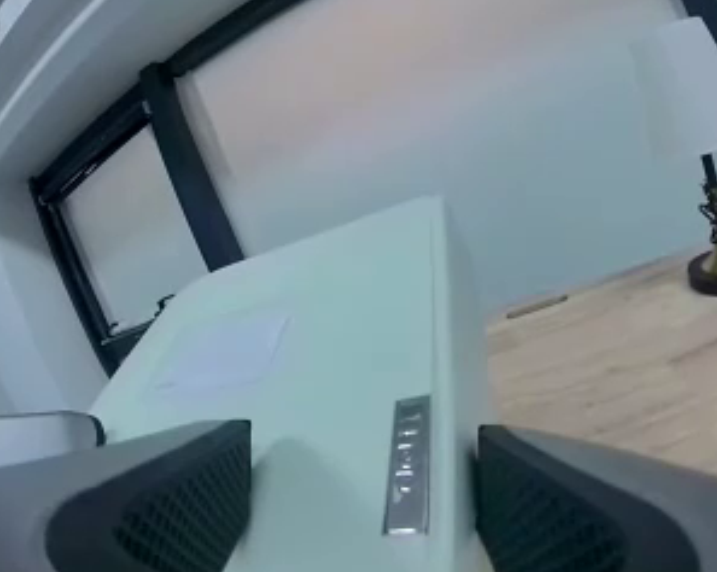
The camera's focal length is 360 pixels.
Measured from the camera, the closer of the small label at pixel (409, 469) and pixel (247, 119) is the small label at pixel (409, 469).
A string stretched from pixel (158, 216) to pixel (220, 522) would measure 141.2 centimeters.
Along the camera's viewing axis, pixel (220, 522) is 8.3 centimeters out.
Relative to the camera, pixel (158, 216) sits at a depth of 125.9 centimeters.
The distance between the camera and pixel (537, 322) comes out to 58.6 centimeters.
The range from the camera to pixel (520, 189) is 92.0 centimeters.
Looking through the camera, pixel (515, 454) is about 7.3 centimeters away.
The picture puts pixel (245, 537) at a depth of 9.2 centimeters.
